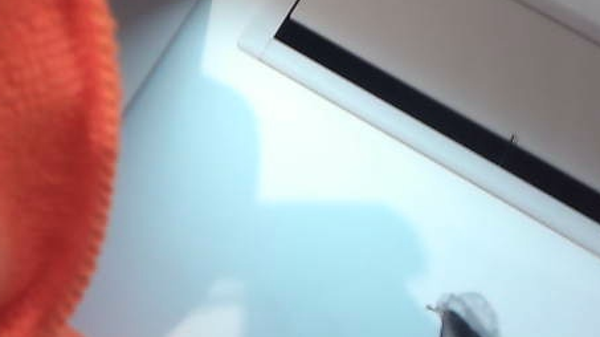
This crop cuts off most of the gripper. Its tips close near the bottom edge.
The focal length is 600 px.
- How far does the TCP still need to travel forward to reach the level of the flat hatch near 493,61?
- 20.5 centimeters
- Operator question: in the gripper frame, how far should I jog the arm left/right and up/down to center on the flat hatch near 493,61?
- right by 12.1 centimeters and down by 6.6 centimeters
